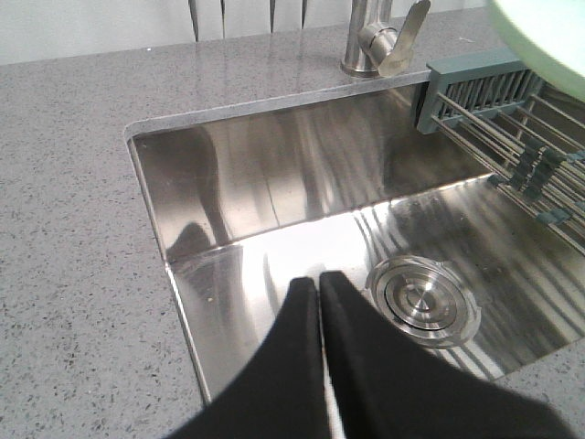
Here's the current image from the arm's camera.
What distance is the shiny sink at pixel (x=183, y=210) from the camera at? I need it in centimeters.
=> 57.5 centimeters.
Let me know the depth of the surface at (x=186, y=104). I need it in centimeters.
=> 46.8 centimeters.
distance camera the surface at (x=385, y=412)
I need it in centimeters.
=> 6.0 centimeters.
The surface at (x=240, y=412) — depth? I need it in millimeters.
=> 64 millimeters.
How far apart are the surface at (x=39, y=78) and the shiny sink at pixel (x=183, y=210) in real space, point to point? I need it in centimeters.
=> 21.6 centimeters.
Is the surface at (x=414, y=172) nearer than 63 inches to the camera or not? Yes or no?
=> Yes.
